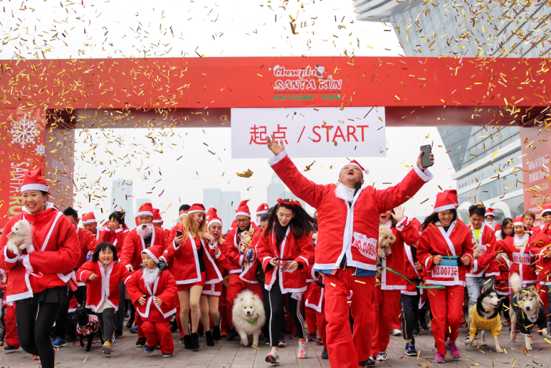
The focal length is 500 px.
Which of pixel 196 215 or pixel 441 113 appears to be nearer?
pixel 196 215

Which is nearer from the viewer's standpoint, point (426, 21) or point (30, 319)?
point (30, 319)

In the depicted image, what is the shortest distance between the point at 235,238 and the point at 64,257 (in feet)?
13.9

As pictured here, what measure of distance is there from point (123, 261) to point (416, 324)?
16.2ft

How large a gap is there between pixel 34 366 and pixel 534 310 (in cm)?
666

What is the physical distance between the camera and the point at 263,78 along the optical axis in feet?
42.6

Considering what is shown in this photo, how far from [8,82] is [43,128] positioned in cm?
139

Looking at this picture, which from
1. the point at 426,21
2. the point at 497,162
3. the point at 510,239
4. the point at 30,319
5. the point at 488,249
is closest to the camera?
the point at 30,319

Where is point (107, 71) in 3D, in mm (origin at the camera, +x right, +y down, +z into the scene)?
(-4144, -2772, 12478)

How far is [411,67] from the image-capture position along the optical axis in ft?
42.0

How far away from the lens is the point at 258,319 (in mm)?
7461

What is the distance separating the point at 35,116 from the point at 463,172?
5328 centimetres

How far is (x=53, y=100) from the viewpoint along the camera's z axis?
12360 millimetres

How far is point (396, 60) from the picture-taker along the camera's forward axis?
1301cm

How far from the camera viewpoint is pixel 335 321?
14.6 ft

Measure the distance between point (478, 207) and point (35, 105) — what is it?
9.85m

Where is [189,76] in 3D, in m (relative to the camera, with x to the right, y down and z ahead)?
(-2.17, -2.71, 12.75)

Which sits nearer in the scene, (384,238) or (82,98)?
(384,238)

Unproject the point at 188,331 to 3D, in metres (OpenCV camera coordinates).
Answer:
(-1.29, 2.17, 7.40)

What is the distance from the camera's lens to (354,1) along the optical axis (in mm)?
13062

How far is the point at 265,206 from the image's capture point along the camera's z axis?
10.3 meters

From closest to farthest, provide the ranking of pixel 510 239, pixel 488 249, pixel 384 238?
pixel 384 238, pixel 488 249, pixel 510 239

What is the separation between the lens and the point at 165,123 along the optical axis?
43.3ft
